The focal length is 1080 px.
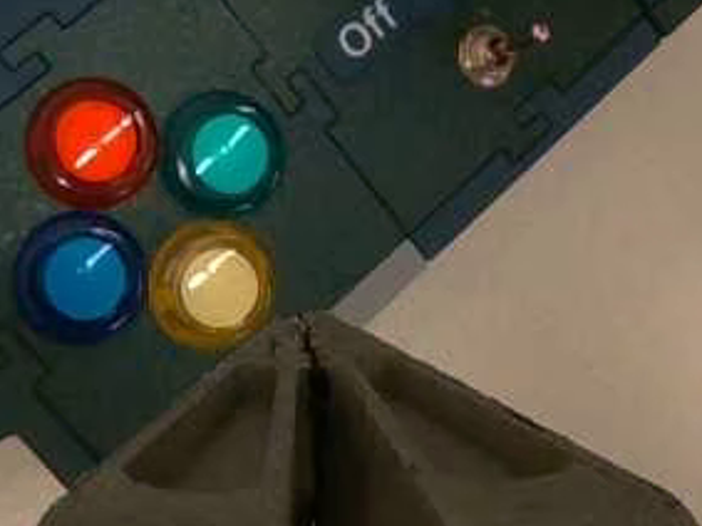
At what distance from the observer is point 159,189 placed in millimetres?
268

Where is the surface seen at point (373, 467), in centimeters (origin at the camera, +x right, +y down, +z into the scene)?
(0.2, 1.9, 10.3)

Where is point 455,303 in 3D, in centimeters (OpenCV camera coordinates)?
(3.6, 1.4, 39.7)

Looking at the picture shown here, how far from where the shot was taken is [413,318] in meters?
0.391

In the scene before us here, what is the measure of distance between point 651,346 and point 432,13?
0.628 feet

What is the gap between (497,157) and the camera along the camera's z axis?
0.304 meters

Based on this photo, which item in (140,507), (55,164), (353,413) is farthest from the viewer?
(55,164)

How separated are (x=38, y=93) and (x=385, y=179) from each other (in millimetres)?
95

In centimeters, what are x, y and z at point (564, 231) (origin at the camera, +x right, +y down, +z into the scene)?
(7.8, -1.2, 41.2)

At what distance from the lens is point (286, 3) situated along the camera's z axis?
0.277m

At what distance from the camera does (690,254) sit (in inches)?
17.03

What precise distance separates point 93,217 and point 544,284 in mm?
202

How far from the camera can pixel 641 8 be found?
31.9cm

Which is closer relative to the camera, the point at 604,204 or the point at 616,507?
the point at 616,507

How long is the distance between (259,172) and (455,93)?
2.49 inches

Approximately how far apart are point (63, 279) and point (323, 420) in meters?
0.146

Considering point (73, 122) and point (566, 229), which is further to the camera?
point (566, 229)

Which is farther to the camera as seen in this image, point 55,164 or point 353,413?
point 55,164

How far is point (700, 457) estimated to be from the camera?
441mm

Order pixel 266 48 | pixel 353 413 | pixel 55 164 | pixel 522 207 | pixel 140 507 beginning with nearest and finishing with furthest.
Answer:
1. pixel 140 507
2. pixel 353 413
3. pixel 55 164
4. pixel 266 48
5. pixel 522 207

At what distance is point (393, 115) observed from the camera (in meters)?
0.291

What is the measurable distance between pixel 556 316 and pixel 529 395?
0.102 feet

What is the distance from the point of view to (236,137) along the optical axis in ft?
0.873
